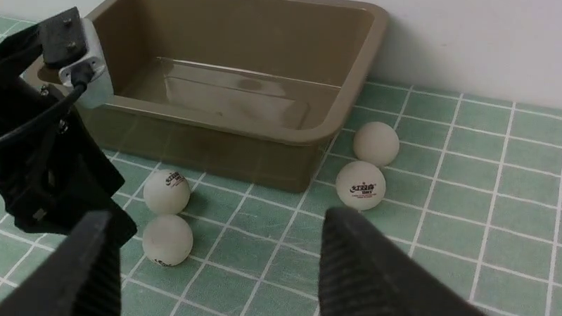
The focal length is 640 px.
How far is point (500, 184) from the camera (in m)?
0.536
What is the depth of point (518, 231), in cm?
49.4
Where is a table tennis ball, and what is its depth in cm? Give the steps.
Location: (375, 141)
Opposite edges: (354, 135), (398, 150)
Size in the image = √((398 − 354)² + (150 − 135)²) = 46 px
Actual size ≈ 3.9 cm
Distance = focal length × actual size / size in the image = 640 × 3.9 / 46 = 54.3 cm
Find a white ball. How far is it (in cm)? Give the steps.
Location: (166, 234)
Opposite edges: (168, 215), (168, 266)
Size in the image = 266 − 215 = 51 px
Actual size ≈ 3.9 cm
Distance = focal length × actual size / size in the image = 640 × 3.9 / 51 = 48.9 cm
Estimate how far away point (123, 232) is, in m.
0.441
